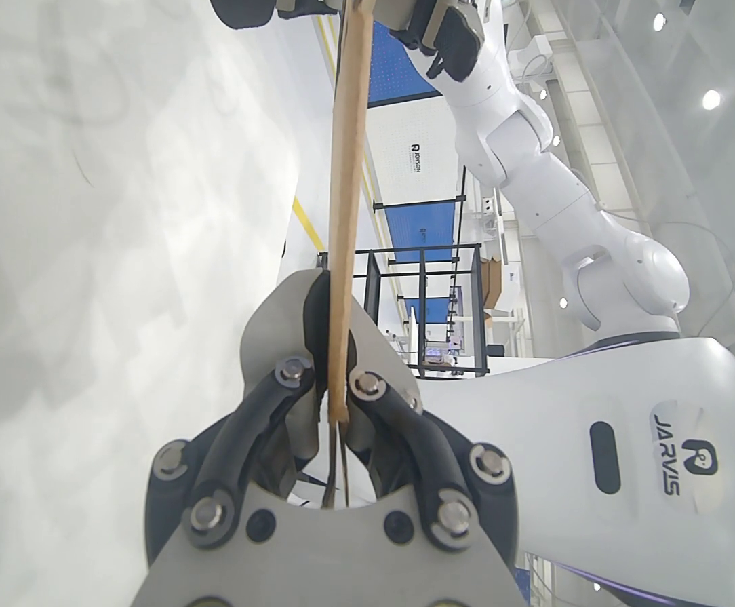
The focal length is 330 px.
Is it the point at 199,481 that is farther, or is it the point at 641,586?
the point at 641,586

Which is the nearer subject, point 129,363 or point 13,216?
point 13,216

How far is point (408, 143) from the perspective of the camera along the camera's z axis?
11.065 ft

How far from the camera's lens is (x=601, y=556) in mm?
327

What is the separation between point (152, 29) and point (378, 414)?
1.161 feet

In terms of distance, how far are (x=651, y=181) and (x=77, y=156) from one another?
5.645 metres

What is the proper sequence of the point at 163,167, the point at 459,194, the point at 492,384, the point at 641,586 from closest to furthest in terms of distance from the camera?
1. the point at 163,167
2. the point at 641,586
3. the point at 492,384
4. the point at 459,194

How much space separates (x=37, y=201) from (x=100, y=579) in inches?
9.96

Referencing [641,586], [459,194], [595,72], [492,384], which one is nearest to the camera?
[641,586]

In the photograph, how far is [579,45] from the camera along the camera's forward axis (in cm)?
484.2

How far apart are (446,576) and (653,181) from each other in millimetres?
5606

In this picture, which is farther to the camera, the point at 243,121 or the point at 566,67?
the point at 566,67

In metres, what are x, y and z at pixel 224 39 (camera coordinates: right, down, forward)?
(-0.163, -0.304, 0.341)

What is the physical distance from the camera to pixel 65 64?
17.0cm

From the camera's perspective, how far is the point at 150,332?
0.809 ft

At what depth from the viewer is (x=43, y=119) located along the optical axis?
16.1 centimetres

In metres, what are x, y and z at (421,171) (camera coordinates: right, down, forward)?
(0.587, -1.435, 3.578)

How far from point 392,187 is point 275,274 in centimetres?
355.3

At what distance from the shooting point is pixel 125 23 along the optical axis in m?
0.212

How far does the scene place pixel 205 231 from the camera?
1.045ft

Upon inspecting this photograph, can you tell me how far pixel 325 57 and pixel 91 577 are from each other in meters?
3.246

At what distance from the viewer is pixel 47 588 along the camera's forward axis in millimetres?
154

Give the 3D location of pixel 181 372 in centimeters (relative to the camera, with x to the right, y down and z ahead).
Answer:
(-17.1, 6.4, 28.1)
